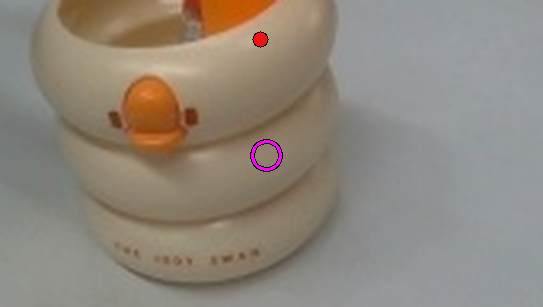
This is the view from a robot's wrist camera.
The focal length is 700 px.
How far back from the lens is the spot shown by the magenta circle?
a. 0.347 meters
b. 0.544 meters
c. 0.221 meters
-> c
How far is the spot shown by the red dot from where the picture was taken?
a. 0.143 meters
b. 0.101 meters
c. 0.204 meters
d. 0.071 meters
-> c
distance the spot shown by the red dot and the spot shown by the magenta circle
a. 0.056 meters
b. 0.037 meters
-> b
